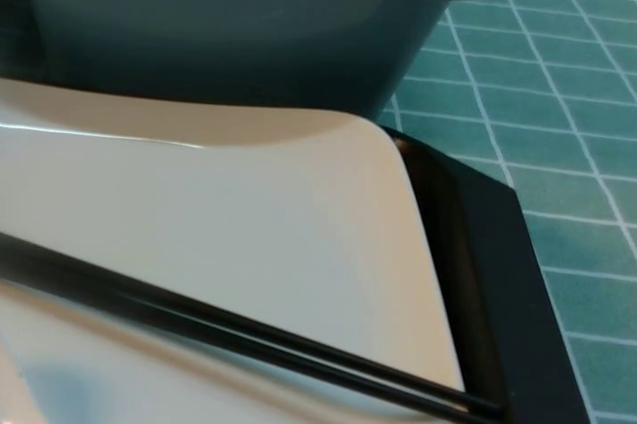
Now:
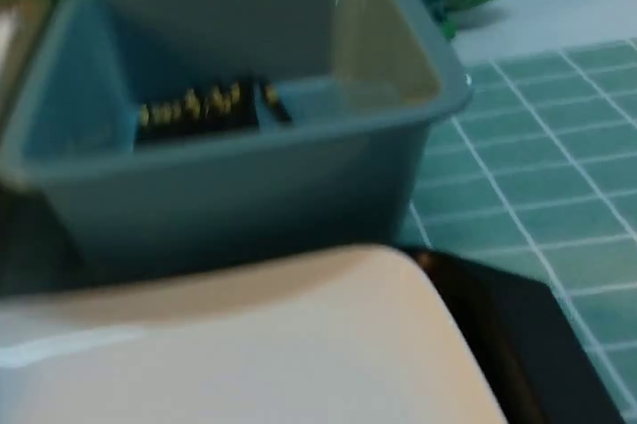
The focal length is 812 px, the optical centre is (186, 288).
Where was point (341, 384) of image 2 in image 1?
[285, 237]
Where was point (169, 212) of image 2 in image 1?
[154, 14]
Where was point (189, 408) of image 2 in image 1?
[125, 222]
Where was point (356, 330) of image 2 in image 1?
[313, 190]
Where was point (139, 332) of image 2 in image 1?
[88, 135]
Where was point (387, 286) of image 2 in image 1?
[360, 160]
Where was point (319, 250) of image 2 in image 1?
[294, 105]
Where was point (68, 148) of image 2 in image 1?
out of view
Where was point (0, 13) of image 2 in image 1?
out of view
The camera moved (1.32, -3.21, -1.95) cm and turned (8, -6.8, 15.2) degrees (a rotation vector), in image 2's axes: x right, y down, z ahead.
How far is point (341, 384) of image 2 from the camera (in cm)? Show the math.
In image 1: (285, 237)
Lens distortion: small
Without the rotation = (285, 237) rotated by (-8, 6.8, -15.2) degrees = (381, 312)
Disparity in y = 312 − 384 = -72 px
Pixels from centre = 312 − 288 = 24 px
Depth = (focal length × move down − pixels from centre × move ahead) ÷ disparity = (812 × (-3.21) − 24 × (-1.95)) ÷ (-72) = (-2606.52 − (-46.8)) ÷ (-72) = -2559.72 ÷ (-72) = 35.6 cm
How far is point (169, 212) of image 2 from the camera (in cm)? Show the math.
In image 1: (154, 14)
Lens distortion: small
Without the rotation = (154, 14) rotated by (-8, 6.8, -15.2) degrees = (195, 139)
Disparity in y = 139 − 212 = -73 px
Pixels from centre = 139 − 288 = -149 px
Depth = (focal length × move down − pixels from centre × move ahead) ÷ disparity = (812 × (-3.21) − (-149) × (-1.95)) ÷ (-73) = (-2606.52 − 290.55) ÷ (-73) = -2897.07 ÷ (-73) = 39.7 cm
